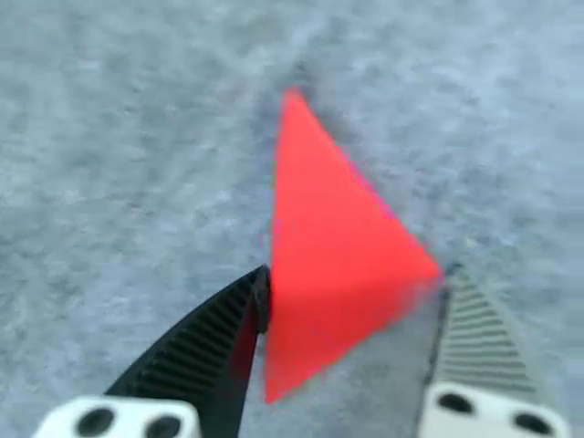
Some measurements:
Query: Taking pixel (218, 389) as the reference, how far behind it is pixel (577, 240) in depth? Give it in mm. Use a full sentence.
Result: Pixel (577, 240) is more remote from the camera than pixel (218, 389) by 22 mm.
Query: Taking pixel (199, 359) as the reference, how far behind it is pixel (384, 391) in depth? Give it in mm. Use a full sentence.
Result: Pixel (384, 391) is more remote from the camera than pixel (199, 359) by 37 mm.
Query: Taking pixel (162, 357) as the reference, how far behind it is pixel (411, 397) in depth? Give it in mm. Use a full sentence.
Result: Pixel (411, 397) is more remote from the camera than pixel (162, 357) by 39 mm.
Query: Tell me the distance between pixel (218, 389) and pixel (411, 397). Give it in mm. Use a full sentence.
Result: In the real scene, pixel (218, 389) and pixel (411, 397) are separated by 73 mm, point to point.
